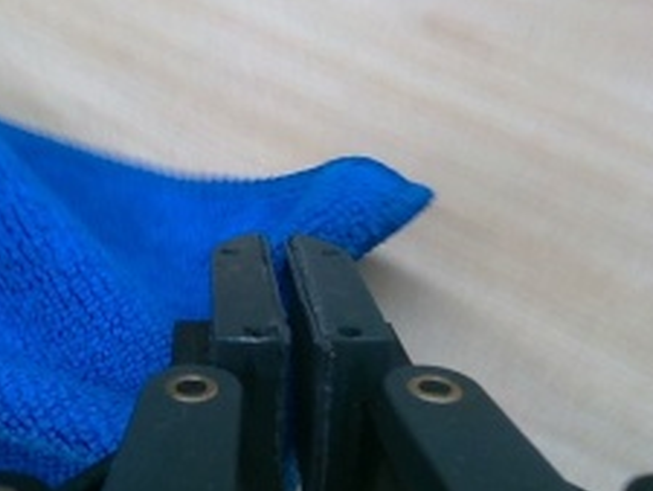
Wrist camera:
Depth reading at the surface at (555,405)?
Approx. 13.2 cm
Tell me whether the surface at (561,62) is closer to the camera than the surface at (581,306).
No
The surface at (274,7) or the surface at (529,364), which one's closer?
The surface at (529,364)
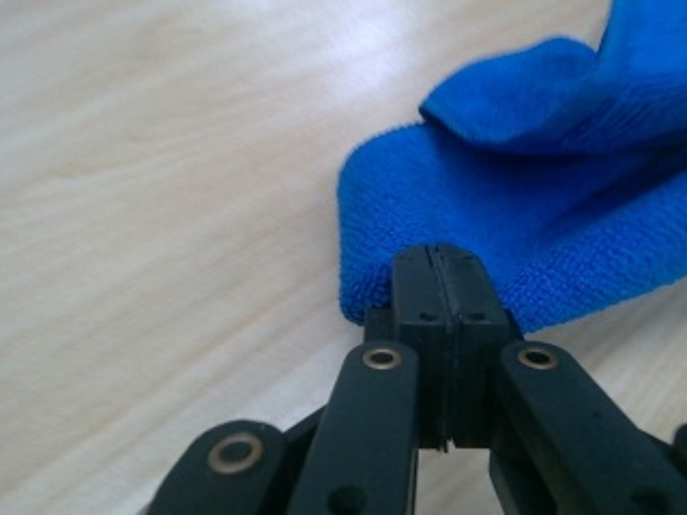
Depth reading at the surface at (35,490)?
Approx. 13.2 cm
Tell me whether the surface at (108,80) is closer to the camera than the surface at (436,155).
No
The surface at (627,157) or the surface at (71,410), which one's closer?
The surface at (627,157)
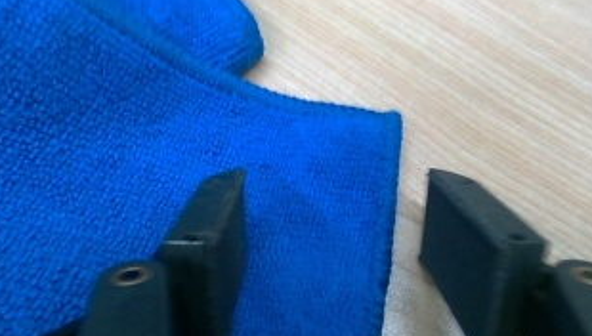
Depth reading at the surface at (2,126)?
Approx. 9.0 cm
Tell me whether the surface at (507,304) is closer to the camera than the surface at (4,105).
Yes
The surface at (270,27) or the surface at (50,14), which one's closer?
The surface at (50,14)
